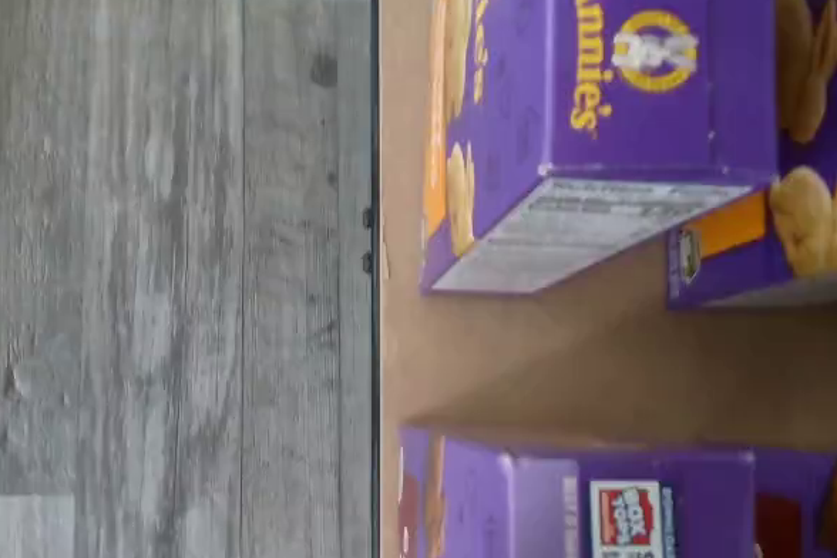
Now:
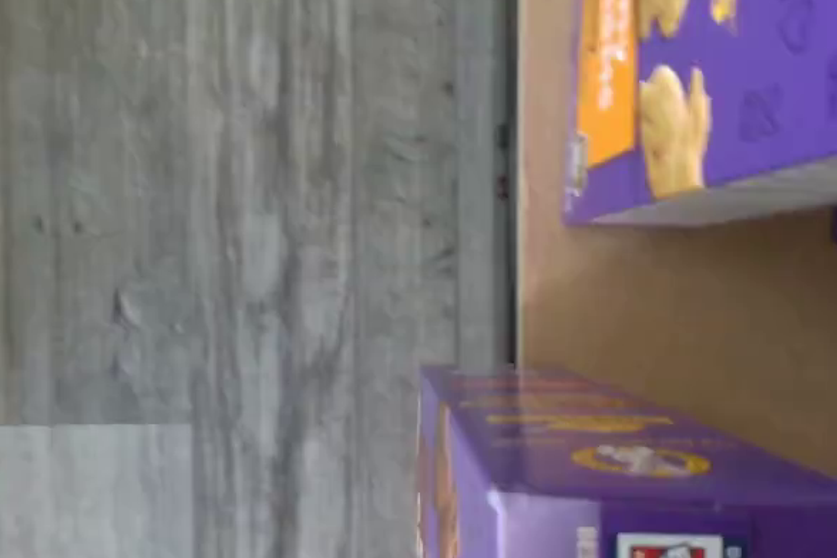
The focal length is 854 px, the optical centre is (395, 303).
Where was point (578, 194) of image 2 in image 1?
[424, 264]
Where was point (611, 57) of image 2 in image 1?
[435, 143]
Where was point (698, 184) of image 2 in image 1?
[471, 237]
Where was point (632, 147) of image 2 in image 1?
[445, 215]
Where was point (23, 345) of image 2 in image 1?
out of view
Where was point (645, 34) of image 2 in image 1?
[448, 120]
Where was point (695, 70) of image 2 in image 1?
[468, 143]
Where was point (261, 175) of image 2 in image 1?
[153, 257]
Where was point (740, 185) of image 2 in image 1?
[498, 235]
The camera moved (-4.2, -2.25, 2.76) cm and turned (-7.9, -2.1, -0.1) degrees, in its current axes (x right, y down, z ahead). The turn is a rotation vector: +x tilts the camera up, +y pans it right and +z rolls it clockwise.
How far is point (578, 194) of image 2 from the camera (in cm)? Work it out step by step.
Same point in image 1: (424, 264)
Lens distortion: small
Corrected for the turn = (424, 264) rotated by (7.9, 2.1, 0.1) degrees = (456, 144)
Shift in x = 456 - 578 = -122 px
Pixels from centre = 456 - 395 = 61 px
Depth = (focal length * move right - pixels from centre * move ahead) / shift = (854 * (-4.2) - 61 * 2.76) / (-122) = (-3586.8 - 168.36) / (-122) = -3755.16 / (-122) = 30.8 cm
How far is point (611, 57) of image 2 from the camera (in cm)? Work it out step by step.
Same point in image 1: (435, 143)
Lens distortion: small
Corrected for the turn = (435, 143) rotated by (7.9, 2.1, 0.1) degrees = (469, 17)
Shift in x = 469 - 611 = -142 px
Pixels from centre = 469 - 395 = 74 px
Depth = (focal length * move right - pixels from centre * move ahead) / shift = (854 * (-4.2) - 74 * 2.76) / (-142) = (-3586.8 - 204.24) / (-142) = -3791.04 / (-142) = 26.7 cm
